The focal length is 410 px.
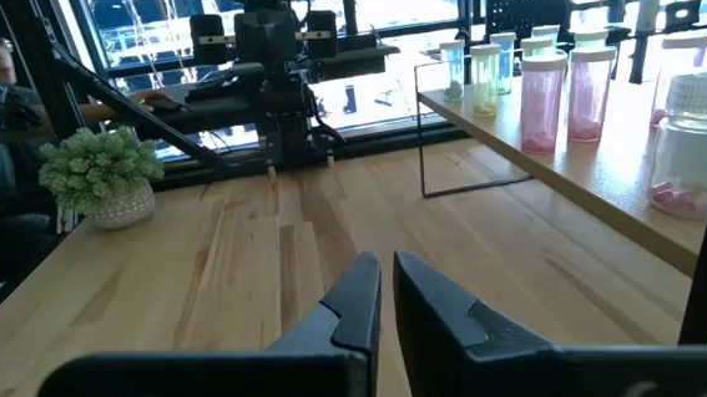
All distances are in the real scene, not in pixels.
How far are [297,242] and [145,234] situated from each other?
233mm

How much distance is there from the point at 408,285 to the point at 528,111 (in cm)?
23.1

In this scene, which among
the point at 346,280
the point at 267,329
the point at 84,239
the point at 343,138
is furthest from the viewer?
the point at 343,138

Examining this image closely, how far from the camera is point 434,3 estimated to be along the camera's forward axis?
338.9 cm

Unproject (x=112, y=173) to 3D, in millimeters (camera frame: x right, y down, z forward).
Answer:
(-327, -34, 544)

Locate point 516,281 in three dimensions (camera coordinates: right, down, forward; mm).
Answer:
(156, 80, 385)

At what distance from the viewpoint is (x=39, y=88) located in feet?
2.017

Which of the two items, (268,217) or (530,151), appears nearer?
(530,151)

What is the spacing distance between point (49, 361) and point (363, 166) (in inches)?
19.77

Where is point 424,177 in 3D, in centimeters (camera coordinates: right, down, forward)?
(11.2, -3.3, 63.4)

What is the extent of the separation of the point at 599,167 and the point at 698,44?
11.4 cm

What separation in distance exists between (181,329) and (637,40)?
3.158 meters

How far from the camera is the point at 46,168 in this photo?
53.5 centimetres

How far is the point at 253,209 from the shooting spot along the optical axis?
1.975ft

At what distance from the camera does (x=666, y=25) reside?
2.398 metres

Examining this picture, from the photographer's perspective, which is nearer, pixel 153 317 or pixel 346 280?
pixel 346 280

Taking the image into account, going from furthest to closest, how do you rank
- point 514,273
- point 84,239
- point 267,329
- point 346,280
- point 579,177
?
point 84,239
point 514,273
point 267,329
point 579,177
point 346,280

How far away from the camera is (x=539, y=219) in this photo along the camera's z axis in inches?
18.99

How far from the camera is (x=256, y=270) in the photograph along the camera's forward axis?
0.452 m

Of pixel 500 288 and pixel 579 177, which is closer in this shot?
pixel 579 177

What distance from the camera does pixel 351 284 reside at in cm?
8.3

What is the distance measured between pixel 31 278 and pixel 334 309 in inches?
22.84

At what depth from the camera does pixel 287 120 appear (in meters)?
0.714
